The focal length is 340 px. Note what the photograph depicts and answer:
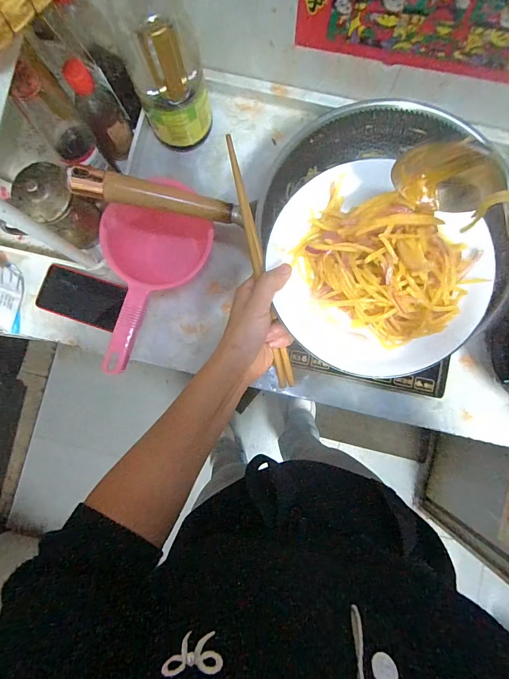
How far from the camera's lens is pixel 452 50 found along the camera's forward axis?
1.442 ft

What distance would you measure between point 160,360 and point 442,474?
1.119m

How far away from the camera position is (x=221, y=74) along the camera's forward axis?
1.842 feet

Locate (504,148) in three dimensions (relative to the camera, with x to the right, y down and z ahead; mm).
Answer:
(410, -312, 552)

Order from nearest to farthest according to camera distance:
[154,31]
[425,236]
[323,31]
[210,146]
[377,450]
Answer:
1. [425,236]
2. [154,31]
3. [323,31]
4. [210,146]
5. [377,450]

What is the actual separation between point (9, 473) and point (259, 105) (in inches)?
57.03

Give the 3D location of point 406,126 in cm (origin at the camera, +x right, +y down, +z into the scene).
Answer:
(20.3, -28.4, 44.9)

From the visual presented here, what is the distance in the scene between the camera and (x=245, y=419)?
124.6 cm

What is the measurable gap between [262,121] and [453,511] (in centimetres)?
128.6

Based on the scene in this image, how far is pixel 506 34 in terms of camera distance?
406 mm

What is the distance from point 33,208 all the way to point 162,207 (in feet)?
0.637

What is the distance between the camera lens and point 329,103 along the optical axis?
0.548m

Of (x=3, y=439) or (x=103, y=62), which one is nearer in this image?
(x=103, y=62)

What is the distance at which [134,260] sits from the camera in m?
0.519

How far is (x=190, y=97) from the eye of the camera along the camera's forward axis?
475 millimetres

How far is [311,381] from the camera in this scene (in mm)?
546

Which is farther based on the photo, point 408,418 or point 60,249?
point 408,418

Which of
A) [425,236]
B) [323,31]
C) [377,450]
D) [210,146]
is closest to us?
[425,236]

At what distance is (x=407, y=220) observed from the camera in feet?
0.887

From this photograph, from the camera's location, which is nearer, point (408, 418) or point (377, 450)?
point (408, 418)

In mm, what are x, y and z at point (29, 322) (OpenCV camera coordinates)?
(-368, -27, 551)

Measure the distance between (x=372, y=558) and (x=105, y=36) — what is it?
0.716m

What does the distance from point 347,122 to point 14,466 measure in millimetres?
1498
